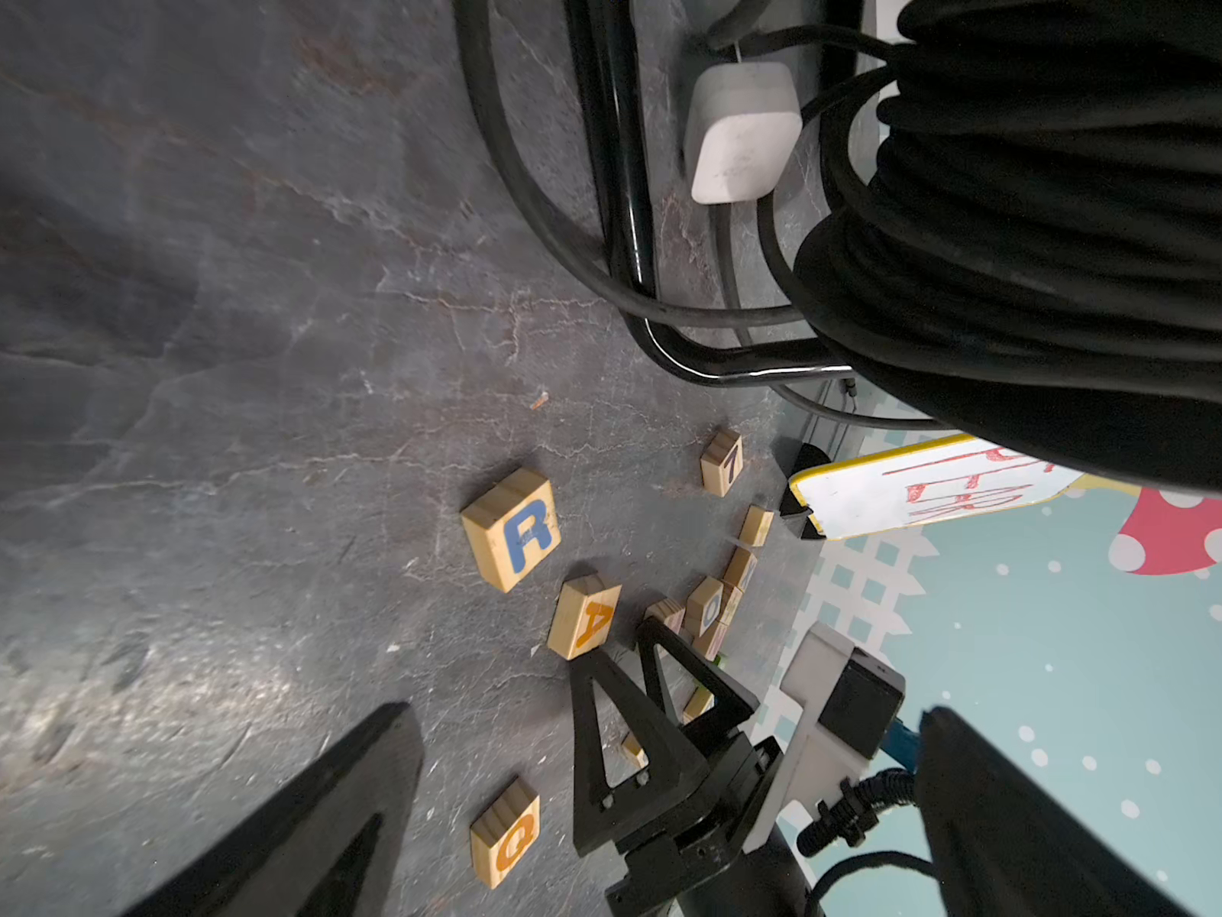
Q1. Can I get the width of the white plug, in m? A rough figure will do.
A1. About 0.04 meters

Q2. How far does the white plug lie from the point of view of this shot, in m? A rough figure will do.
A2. About 0.18 meters

